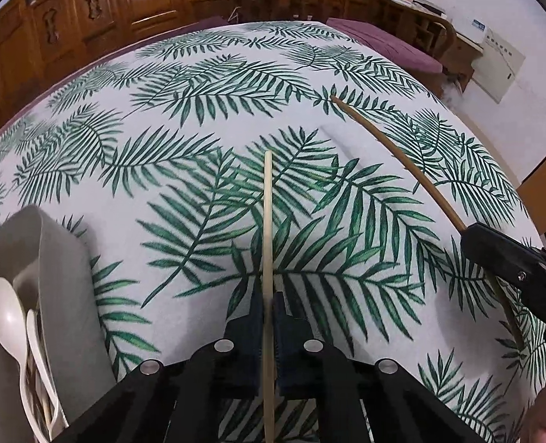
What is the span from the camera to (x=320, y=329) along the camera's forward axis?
0.398 feet

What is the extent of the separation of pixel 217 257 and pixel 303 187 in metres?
0.076

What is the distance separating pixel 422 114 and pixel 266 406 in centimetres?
33.5

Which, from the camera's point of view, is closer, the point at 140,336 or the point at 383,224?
the point at 140,336

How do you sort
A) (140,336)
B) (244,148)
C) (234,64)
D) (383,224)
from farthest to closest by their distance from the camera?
(234,64), (244,148), (383,224), (140,336)

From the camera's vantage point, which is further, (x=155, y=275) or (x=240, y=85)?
(x=240, y=85)

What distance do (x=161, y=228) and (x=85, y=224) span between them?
0.073 metres

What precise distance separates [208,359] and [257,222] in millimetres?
96

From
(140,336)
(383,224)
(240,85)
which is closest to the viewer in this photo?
(140,336)

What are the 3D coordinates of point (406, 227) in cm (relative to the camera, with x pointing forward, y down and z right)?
(15.7, 0.3, 9.8)

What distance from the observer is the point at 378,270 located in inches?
5.49

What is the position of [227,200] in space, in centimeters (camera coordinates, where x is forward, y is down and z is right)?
(15.9, -1.4, -3.0)

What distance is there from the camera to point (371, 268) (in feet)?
0.458

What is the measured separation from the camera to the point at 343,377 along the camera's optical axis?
5.9cm

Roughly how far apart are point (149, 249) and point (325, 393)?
131 mm

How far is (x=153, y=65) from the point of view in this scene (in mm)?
279

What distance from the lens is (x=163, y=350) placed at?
0.361ft

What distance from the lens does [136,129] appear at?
19.7 cm

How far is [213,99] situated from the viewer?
0.723ft

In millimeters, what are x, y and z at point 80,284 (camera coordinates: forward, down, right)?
(107, 36, -117)

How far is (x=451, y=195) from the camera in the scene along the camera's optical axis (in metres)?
0.176

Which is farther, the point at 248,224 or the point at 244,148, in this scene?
the point at 244,148

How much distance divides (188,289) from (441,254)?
0.583 ft
